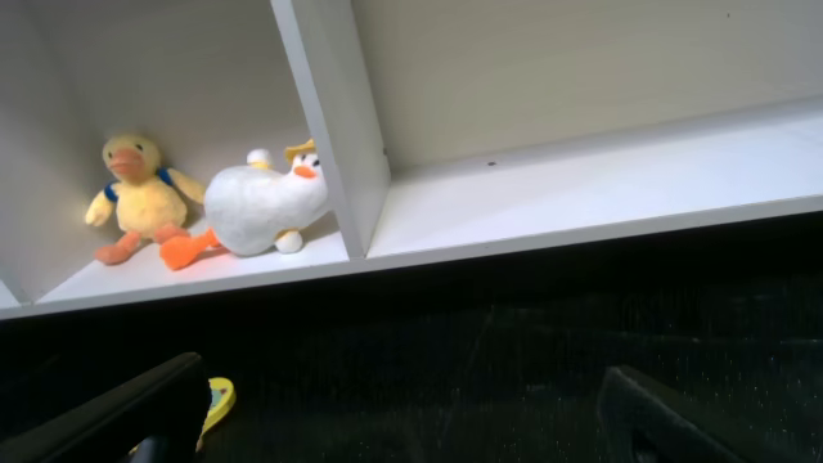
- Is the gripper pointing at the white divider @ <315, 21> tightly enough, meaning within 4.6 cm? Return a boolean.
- False
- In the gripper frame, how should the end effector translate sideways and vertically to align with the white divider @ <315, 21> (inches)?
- Aligning the claw with the white divider @ <315, 21> in the gripper's own frame takes 3 in left and 3 in up.
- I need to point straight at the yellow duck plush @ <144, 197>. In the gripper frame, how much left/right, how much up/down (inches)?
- Aligning the claw with the yellow duck plush @ <144, 197> in the gripper's frame takes 11 in left and 4 in down.
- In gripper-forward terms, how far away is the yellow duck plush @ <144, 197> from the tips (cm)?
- Projected onto the approach axis, the distance from the fingertips to the yellow duck plush @ <144, 197> comes to 31 cm.
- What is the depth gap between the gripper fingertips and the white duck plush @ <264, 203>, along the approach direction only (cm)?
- Looking down the gripper's axis, the fingertips are behind the white duck plush @ <264, 203> by 23 cm.
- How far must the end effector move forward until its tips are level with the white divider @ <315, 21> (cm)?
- In the pointing direction, the distance still to close between the jaws and the white divider @ <315, 21> is 24 cm.
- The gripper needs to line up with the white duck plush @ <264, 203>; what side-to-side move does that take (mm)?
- Compared with the fingertips, the white duck plush @ <264, 203> sits off to the side by 120 mm left.
